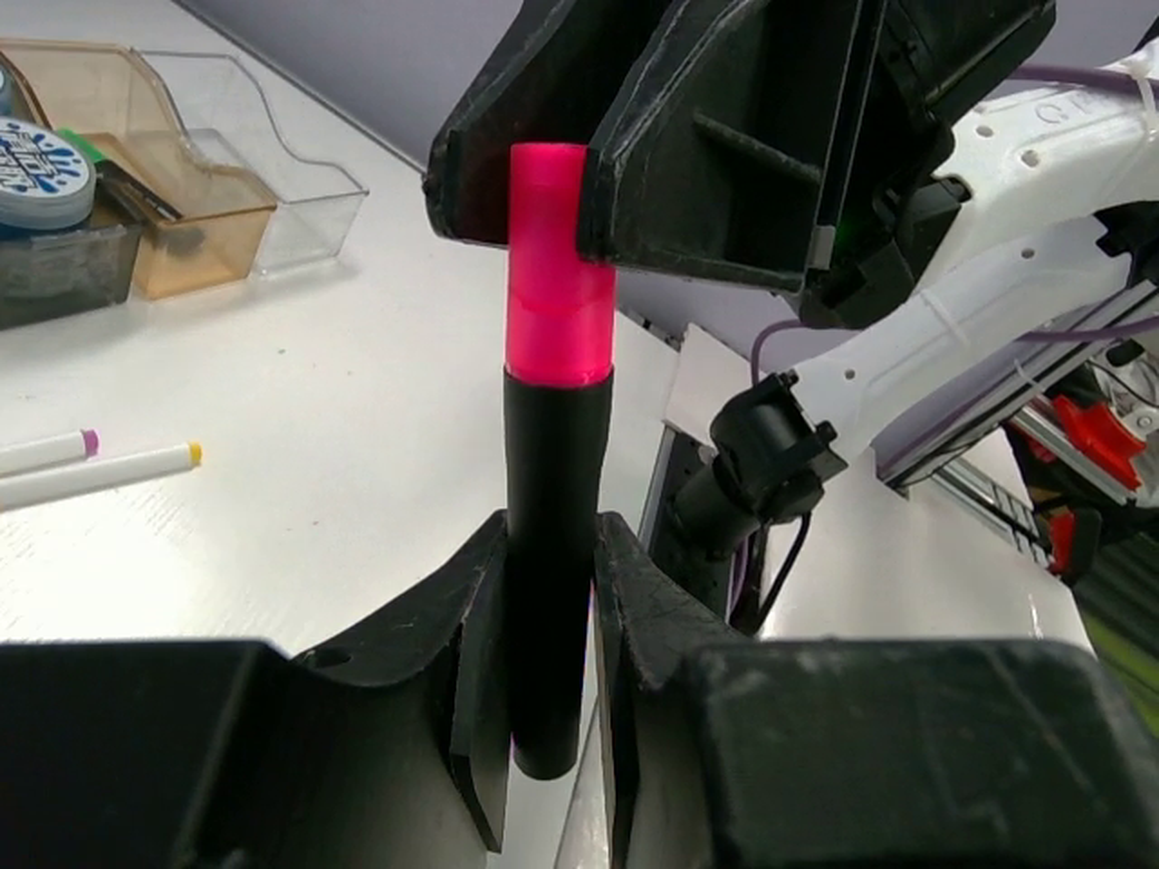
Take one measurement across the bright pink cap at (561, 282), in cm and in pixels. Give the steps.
Actual size ~ 3.4 cm
Edge pixels: (560, 386), (563, 145)
Apparent size = sqrt((563 - 560)**2 + (386 - 145)**2) = 241 px
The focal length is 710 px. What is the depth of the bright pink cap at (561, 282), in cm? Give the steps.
Depth = focal length * actual size / apparent size = 710 * 3.4 / 241 = 10.0 cm
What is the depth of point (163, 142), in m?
0.474
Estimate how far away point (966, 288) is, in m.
0.419
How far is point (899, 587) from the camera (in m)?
0.698
